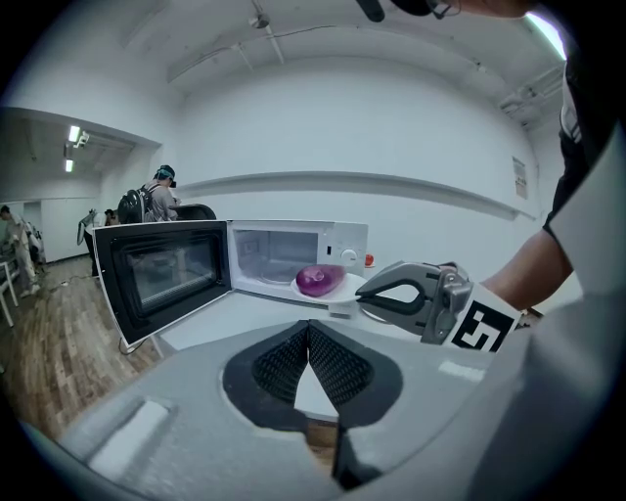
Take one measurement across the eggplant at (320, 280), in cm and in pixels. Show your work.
Real size ≈ 4.5 cm
Edge pixels: (320, 264), (320, 296)
Apparent size = 296 - 264 = 32 px
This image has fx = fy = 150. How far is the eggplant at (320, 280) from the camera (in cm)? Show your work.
Depth = focal length · real size / apparent size = 150 · 4.5 / 32 = 21.1 cm
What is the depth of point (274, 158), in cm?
134.5
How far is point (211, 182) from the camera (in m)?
1.577
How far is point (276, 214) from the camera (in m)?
1.574
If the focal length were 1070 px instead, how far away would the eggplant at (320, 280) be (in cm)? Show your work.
Depth = focal length · real size / apparent size = 1070 · 4.5 / 32 = 150.5 cm
